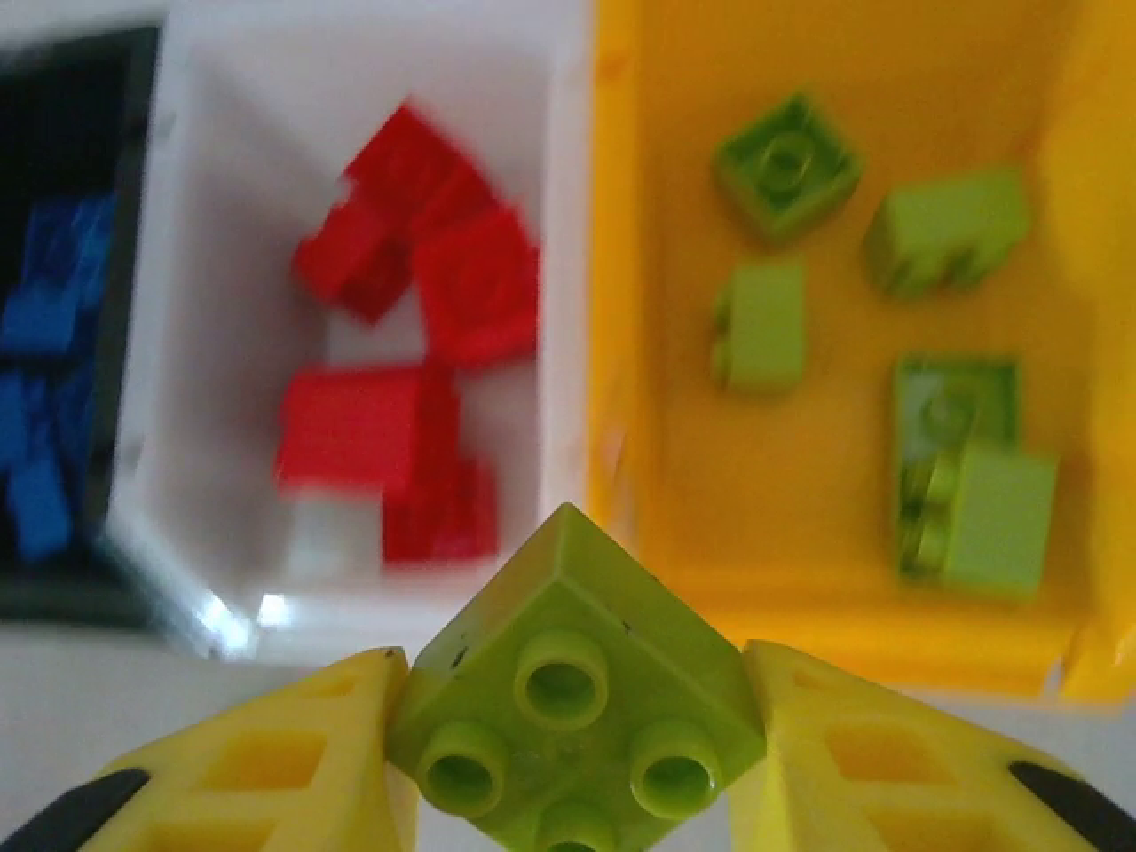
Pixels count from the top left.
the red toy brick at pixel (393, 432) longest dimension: 47 mm
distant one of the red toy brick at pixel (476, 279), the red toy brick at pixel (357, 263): The red toy brick at pixel (357, 263)
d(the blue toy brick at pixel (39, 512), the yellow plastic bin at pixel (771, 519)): 240 mm
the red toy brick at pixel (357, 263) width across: 34 mm
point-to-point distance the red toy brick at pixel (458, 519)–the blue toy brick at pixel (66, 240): 186 mm
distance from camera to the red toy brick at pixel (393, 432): 182 mm
